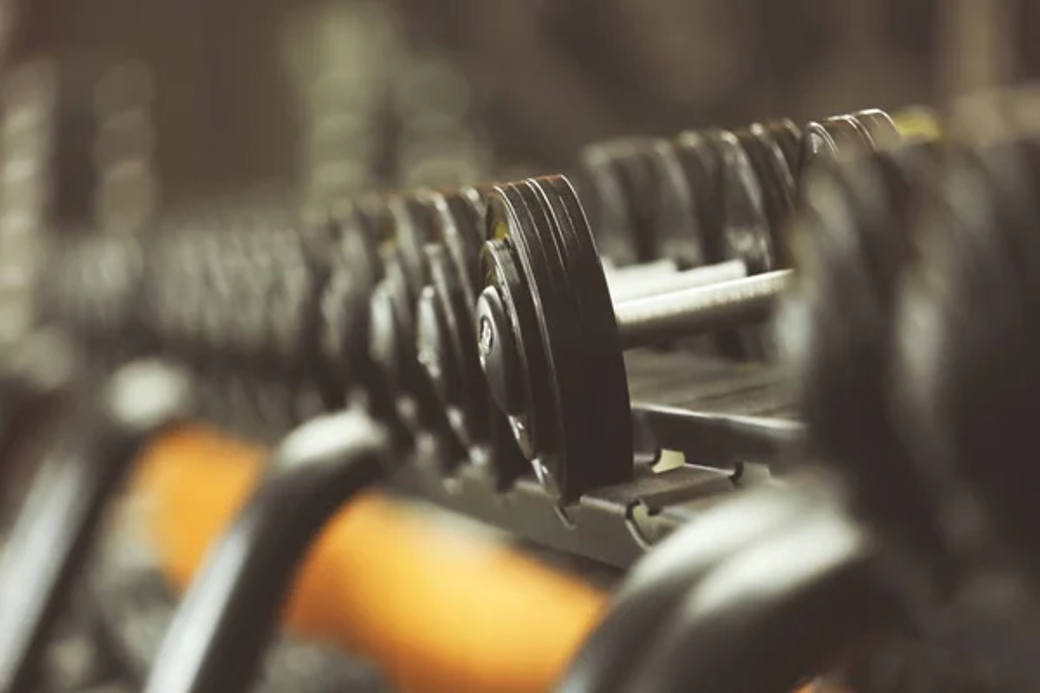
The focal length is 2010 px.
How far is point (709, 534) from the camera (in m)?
1.022
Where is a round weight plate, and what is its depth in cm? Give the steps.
Pixel: (560, 347)
Edge pixels: (529, 184), (574, 496)
Apparent size = √((574 − 529)² + (496 − 184)²) = 315 px
True size ≈ 17.2 cm
Distance from the camera = focal length × true size / apparent size = 2010 × 17.2 / 315 = 109.8 cm
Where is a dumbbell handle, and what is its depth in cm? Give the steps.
Pixel: (699, 309)
Edge pixels: (617, 330), (789, 284)
Apparent size = √((789 − 617)² + (330 − 284)²) = 178 px
True size ≈ 10.5 cm
Distance from the camera = focal length × true size / apparent size = 2010 × 10.5 / 178 = 118.6 cm
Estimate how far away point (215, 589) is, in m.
1.433
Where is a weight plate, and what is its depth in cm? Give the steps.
Pixel: (593, 347)
Edge pixels: (562, 177), (614, 482)
Apparent size = √((614 − 562)² + (482 − 177)²) = 309 px
True size ≈ 17.0 cm
Distance from the camera = focal length × true size / apparent size = 2010 × 17.0 / 309 = 110.6 cm
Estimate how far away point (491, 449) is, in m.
1.263
